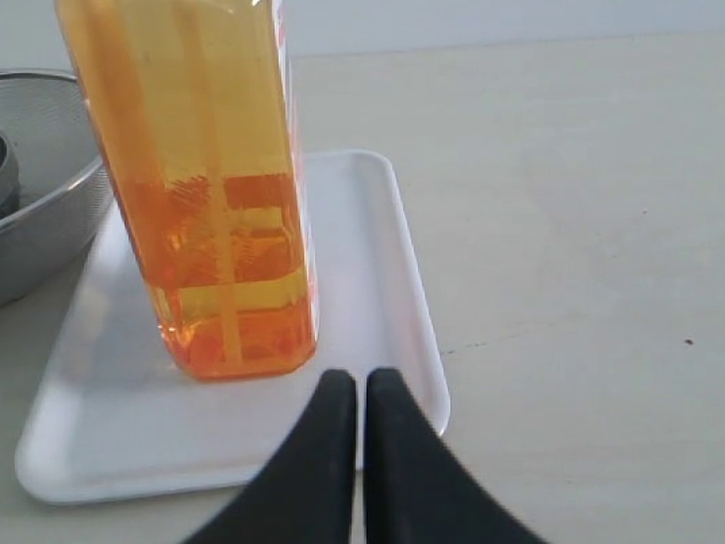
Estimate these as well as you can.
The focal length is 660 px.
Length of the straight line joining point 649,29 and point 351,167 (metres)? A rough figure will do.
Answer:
around 0.37 metres
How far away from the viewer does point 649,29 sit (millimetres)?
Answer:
around 653 millimetres
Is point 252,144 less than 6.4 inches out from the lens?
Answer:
no
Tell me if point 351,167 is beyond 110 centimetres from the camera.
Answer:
no
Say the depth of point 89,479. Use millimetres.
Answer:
around 302 millimetres
